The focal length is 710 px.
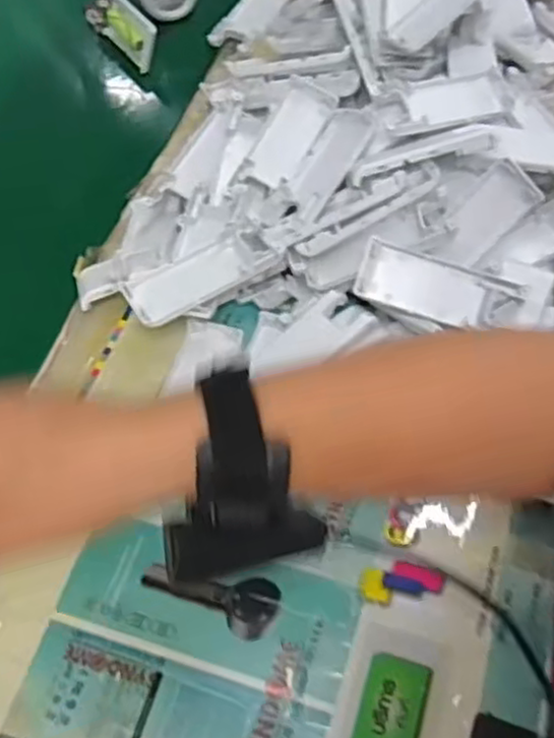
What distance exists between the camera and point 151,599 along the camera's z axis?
397 millimetres

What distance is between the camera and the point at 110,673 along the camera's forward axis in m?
0.380

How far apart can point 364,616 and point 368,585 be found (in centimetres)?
1.8

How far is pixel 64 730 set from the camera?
0.367 m

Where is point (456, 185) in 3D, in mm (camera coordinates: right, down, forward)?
(127, -129, 506)

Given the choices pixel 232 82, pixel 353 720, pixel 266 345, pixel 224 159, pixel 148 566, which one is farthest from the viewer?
pixel 232 82

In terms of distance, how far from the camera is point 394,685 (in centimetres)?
37.1

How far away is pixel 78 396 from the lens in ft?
0.929

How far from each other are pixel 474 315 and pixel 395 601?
0.605 feet

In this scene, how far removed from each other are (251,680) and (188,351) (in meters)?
0.215

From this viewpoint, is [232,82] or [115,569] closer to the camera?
[115,569]

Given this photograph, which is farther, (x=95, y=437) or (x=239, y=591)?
(x=239, y=591)

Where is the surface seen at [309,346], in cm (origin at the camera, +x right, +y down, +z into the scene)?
(2.1, -1.5, 46.4)

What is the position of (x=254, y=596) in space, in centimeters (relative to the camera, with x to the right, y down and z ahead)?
(-1.3, 12.8, 39.7)

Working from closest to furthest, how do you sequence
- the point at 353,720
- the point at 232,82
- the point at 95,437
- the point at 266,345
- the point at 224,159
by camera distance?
the point at 95,437, the point at 353,720, the point at 266,345, the point at 224,159, the point at 232,82

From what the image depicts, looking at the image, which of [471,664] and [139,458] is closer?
[139,458]

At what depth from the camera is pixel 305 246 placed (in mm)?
478

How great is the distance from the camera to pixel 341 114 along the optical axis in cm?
52.5

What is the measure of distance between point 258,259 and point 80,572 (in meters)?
0.222

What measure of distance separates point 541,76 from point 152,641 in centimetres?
51.8

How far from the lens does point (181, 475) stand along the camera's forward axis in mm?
283

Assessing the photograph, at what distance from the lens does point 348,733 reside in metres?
0.361

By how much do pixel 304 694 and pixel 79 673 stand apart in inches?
4.80
